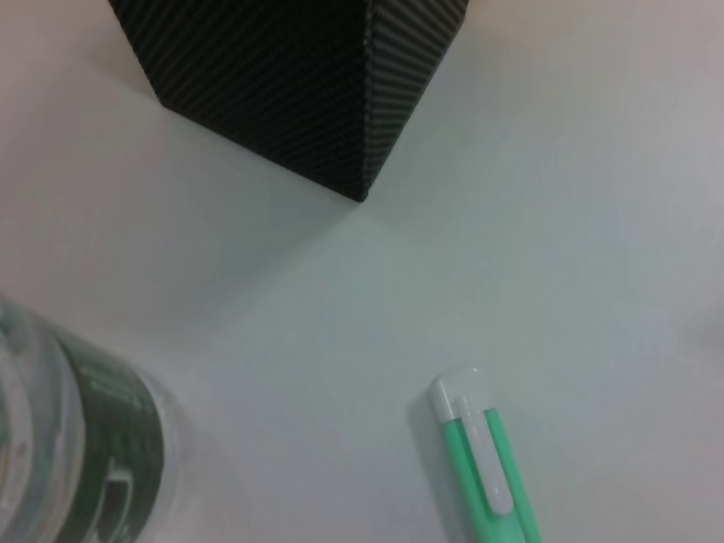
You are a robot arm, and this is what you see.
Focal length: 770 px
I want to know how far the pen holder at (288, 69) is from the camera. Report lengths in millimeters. 172 millimetres
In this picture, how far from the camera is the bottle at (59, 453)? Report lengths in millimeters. 122 millimetres
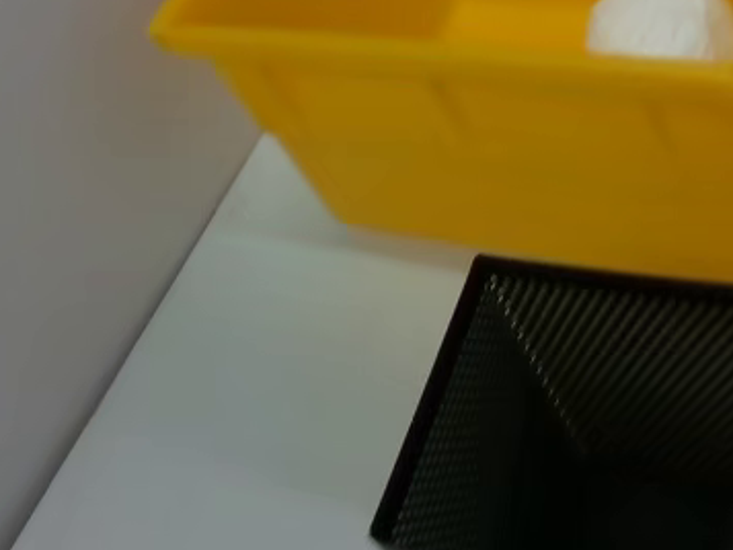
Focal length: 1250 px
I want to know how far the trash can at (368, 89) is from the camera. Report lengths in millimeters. 356 millimetres
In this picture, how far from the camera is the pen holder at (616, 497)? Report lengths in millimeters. 358 millimetres
